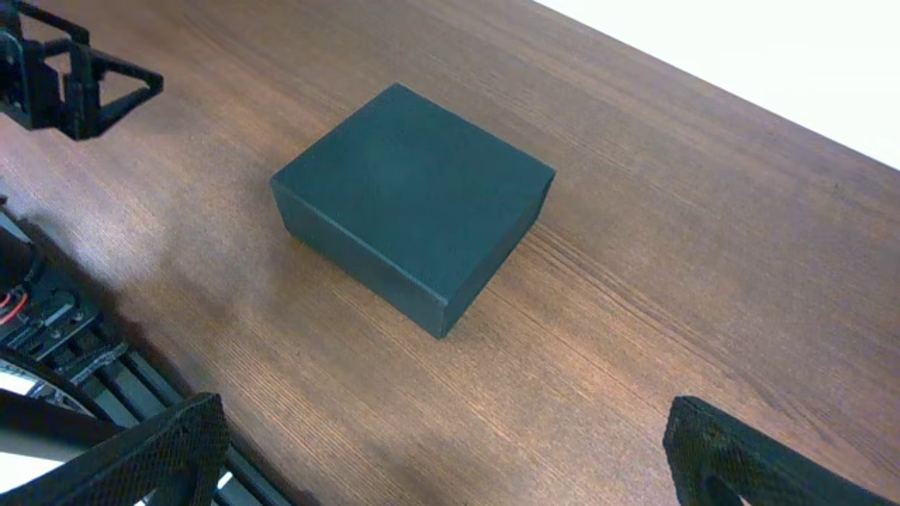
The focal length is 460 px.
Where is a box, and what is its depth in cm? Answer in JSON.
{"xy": [411, 196], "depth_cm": 41.5}
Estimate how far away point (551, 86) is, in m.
0.640
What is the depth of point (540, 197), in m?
0.442
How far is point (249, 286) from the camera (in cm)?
45.1
